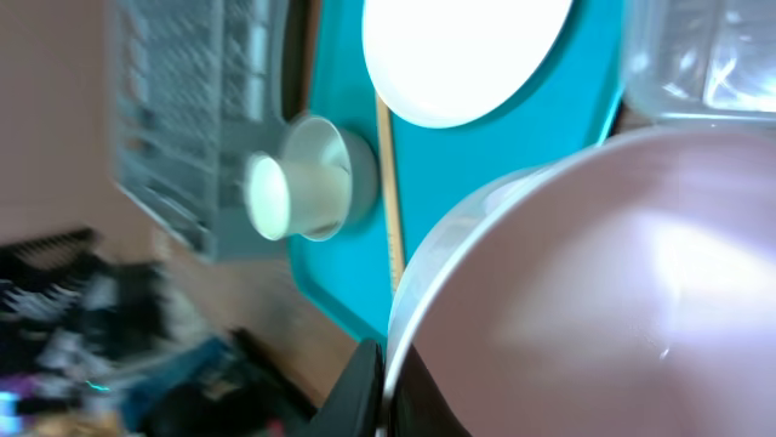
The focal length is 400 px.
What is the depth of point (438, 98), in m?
0.32
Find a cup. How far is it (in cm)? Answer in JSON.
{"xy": [297, 192], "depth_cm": 33.9}
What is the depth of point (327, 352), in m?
0.46
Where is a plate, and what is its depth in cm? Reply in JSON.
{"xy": [454, 52], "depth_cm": 30.8}
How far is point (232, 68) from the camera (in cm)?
40.8
